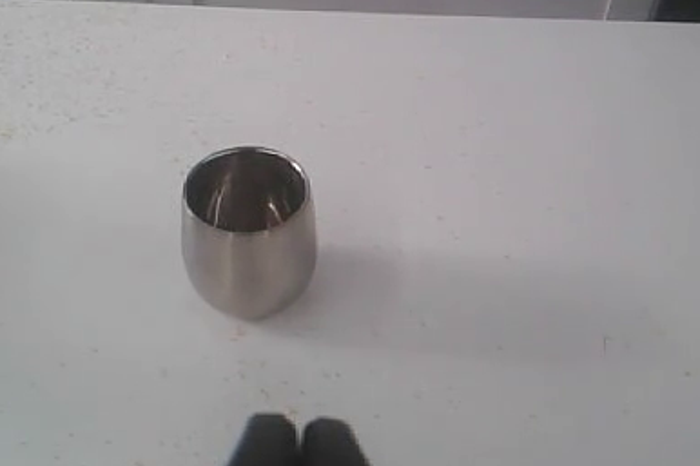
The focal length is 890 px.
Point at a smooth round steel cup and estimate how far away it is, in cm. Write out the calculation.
Location: (238, 207)
Opposite edges: (249, 147), (249, 318)
Apparent size = 318 - 147 = 171 px
Real size ≈ 9.3 cm
Distance = focal length · real size / apparent size = 890 · 9.3 / 171 = 48.4 cm
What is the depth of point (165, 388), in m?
0.470
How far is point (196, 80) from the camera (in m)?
0.659
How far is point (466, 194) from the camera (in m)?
0.568
